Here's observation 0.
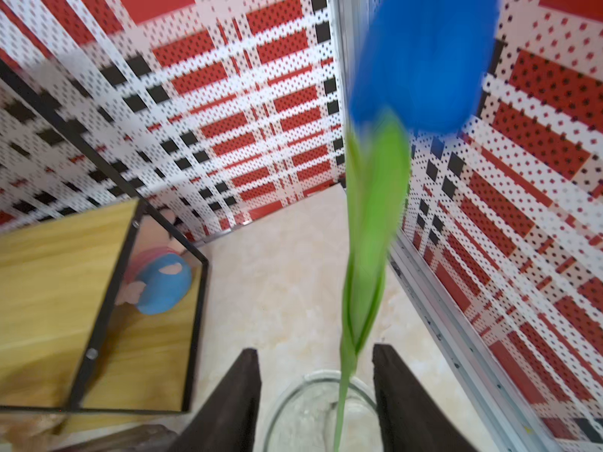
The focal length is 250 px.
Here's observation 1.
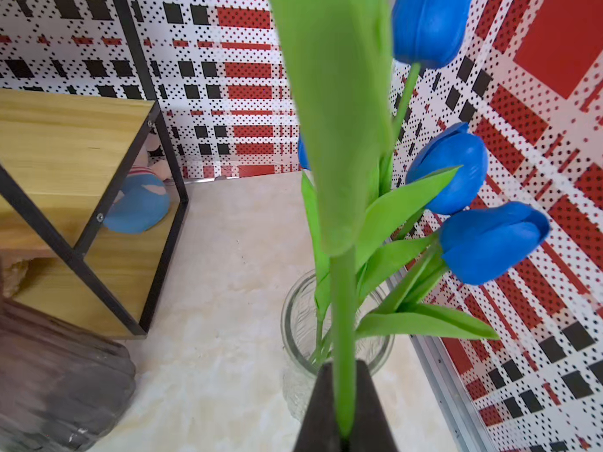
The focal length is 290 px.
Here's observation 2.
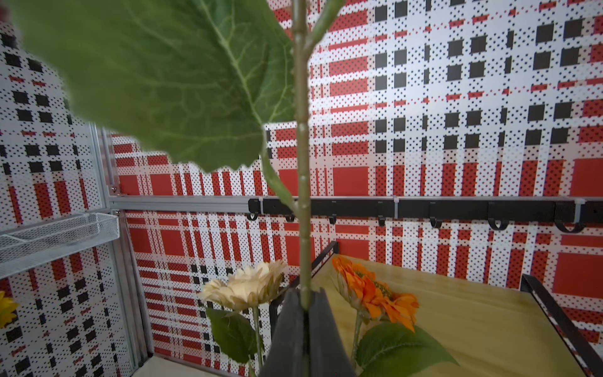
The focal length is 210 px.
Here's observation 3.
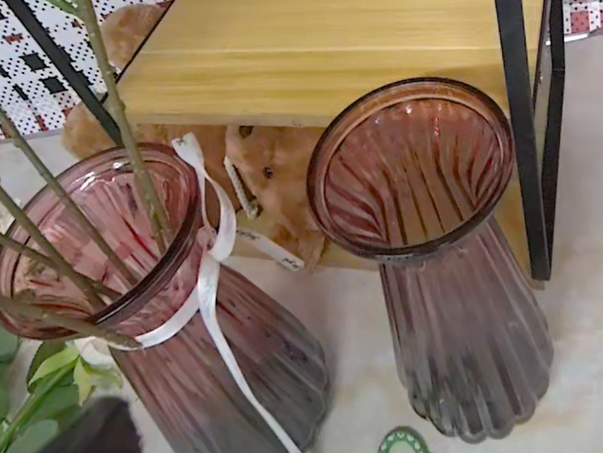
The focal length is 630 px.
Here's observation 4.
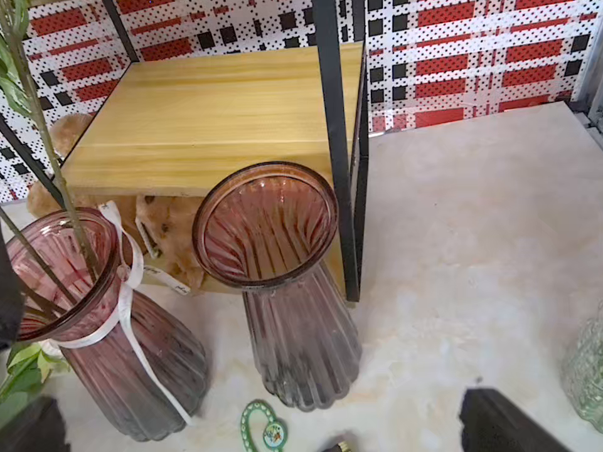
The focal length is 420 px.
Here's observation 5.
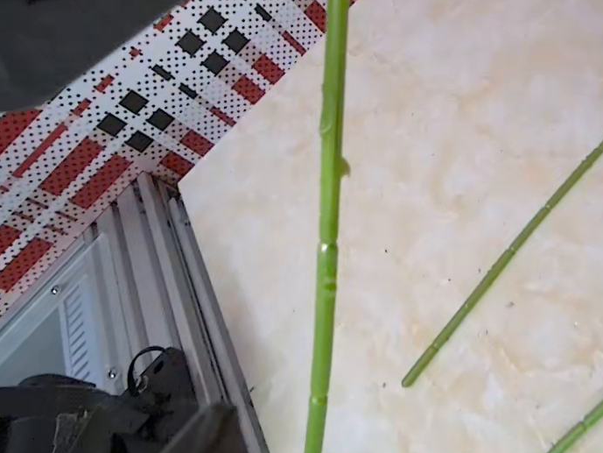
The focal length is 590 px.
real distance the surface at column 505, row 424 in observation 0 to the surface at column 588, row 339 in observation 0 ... 5.9 inches
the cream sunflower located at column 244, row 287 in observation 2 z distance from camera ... 8.4 inches
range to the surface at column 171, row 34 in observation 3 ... 18.8 inches
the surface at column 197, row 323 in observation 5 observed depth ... 21.4 inches
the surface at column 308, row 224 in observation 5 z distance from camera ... 19.8 inches
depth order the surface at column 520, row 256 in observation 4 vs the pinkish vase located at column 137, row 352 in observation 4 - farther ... the surface at column 520, row 256 in observation 4
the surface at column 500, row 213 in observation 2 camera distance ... 12.7 inches
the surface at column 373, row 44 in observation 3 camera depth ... 15.6 inches
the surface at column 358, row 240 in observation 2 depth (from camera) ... 17.2 inches
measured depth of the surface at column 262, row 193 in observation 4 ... 12.1 inches
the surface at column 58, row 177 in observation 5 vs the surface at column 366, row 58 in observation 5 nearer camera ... the surface at column 366, row 58 in observation 5
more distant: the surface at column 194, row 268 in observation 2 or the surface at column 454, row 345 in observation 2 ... the surface at column 194, row 268 in observation 2
